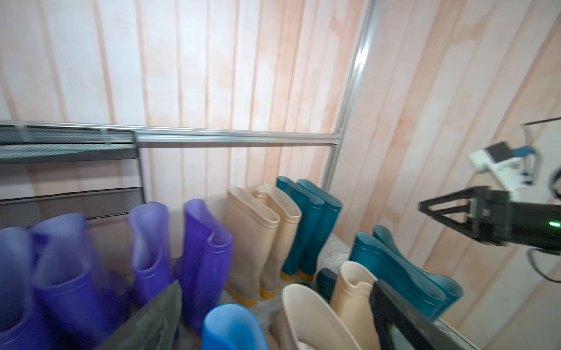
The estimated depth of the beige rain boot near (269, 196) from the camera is 49.4 cm.
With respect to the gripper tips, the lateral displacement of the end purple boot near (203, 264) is 12.3 cm left.
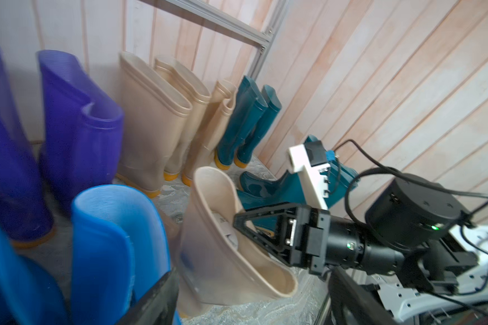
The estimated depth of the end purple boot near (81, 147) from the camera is 23.9 cm.
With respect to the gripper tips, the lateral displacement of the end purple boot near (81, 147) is 22.0 cm left.
